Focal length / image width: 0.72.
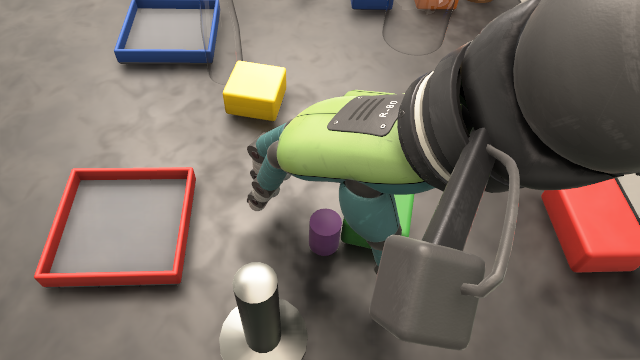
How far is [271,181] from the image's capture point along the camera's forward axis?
0.30 m

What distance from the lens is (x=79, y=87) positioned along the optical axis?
46.5 centimetres

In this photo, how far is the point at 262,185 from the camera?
307 mm

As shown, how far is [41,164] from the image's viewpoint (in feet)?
1.33

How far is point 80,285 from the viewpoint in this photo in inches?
13.15

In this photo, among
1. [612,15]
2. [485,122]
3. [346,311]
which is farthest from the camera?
[346,311]

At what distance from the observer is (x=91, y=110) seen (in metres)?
0.45

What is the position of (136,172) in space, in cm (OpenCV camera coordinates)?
(-15.1, -0.6, 38.4)

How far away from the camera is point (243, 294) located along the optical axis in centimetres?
24.4

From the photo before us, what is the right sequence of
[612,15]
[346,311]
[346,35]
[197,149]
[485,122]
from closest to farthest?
1. [612,15]
2. [485,122]
3. [346,311]
4. [197,149]
5. [346,35]

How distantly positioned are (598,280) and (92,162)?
42.5 cm

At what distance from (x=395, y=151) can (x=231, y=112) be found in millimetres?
261

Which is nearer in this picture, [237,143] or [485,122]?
[485,122]

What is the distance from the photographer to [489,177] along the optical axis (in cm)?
18.4

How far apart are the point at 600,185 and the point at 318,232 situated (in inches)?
9.18

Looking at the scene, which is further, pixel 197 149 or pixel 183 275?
pixel 197 149

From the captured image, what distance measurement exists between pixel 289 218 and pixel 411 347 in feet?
0.44

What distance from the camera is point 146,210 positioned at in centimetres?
37.3

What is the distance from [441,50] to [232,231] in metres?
0.32

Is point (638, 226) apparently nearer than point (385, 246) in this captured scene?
No

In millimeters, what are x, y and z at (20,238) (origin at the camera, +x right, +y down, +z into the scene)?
(-231, 45, 360)

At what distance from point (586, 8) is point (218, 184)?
31.6 centimetres

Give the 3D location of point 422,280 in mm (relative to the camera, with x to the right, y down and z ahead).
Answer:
(26, 26, 119)
